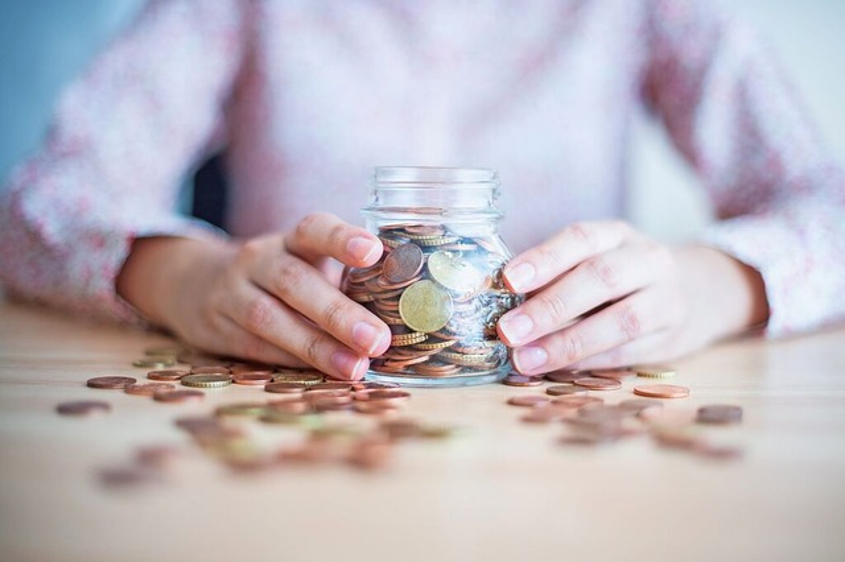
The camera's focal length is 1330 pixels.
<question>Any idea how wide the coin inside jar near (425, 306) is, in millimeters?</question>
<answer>My estimate is 22 mm.</answer>
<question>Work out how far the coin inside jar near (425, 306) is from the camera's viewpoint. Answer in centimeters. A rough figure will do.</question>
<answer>Depth: 54 cm.</answer>
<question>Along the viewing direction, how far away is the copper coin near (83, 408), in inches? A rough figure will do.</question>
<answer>Roughly 20 in.</answer>
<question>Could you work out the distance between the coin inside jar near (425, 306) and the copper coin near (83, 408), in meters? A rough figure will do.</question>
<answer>Roughly 0.14 m in a straight line.</answer>
